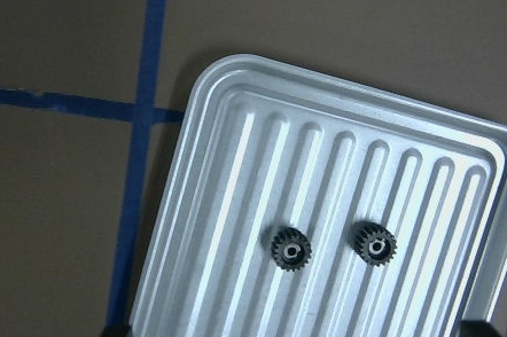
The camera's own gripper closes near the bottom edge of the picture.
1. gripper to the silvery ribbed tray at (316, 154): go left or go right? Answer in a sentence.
To bring the tool in line with the silvery ribbed tray at (316, 154), nudge it right.
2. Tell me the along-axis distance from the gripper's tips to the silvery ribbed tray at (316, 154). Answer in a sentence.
In the pointing direction, the distance still to close between the jaws and the silvery ribbed tray at (316, 154) is 0.144 m.
